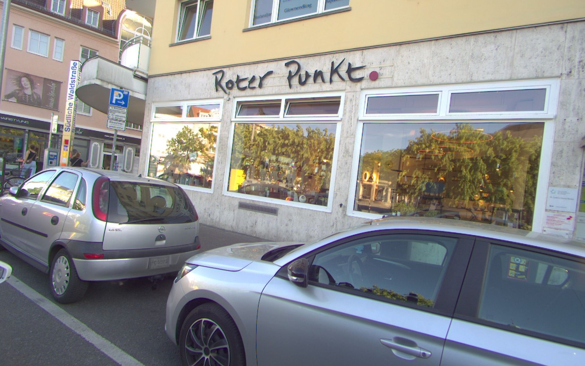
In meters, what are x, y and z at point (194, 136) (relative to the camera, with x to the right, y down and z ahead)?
(-3.87, -2.05, 11.66)

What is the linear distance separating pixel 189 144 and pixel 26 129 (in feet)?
59.7

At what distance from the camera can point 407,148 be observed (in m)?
14.5

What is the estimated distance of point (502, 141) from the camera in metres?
11.4

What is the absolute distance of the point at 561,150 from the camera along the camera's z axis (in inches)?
185

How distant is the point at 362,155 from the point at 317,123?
1.26 m

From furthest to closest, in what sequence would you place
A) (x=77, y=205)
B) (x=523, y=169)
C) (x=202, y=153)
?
(x=202, y=153) > (x=523, y=169) > (x=77, y=205)

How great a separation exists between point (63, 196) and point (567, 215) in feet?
23.4

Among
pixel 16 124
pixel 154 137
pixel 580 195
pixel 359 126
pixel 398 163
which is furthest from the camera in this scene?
pixel 16 124

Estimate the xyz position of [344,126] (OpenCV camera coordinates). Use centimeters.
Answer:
(109, -136, 652)

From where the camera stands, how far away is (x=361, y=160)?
6.65 meters

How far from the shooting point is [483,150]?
12375 millimetres

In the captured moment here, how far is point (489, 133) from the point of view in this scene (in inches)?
242

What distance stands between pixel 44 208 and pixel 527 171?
943 centimetres

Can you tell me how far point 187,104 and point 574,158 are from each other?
911 cm

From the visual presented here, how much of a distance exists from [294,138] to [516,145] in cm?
996

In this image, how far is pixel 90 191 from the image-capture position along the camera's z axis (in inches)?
130

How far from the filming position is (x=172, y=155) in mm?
10965

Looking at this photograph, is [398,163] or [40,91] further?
[40,91]

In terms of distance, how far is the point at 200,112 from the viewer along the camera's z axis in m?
11.7

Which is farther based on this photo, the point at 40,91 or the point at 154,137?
the point at 40,91

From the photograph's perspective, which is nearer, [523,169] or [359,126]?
[359,126]

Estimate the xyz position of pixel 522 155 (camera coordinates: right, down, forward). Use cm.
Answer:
(640, -96, 842)
